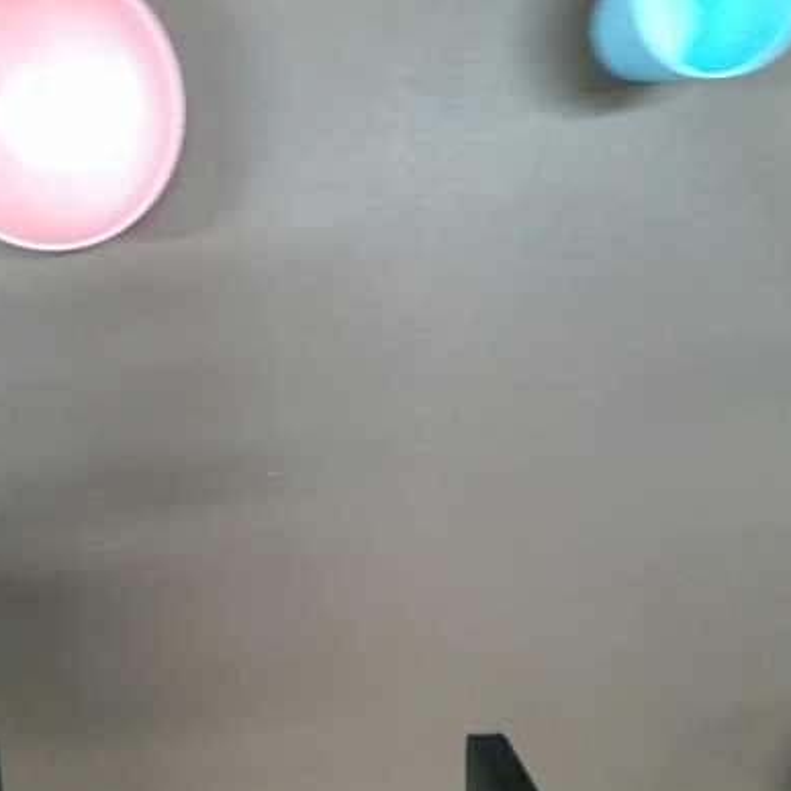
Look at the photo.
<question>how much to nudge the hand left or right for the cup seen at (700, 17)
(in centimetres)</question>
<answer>22.6 cm right</answer>
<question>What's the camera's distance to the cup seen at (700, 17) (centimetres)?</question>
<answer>40.4 cm</answer>
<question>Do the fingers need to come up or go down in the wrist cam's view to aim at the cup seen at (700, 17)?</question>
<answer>up</answer>
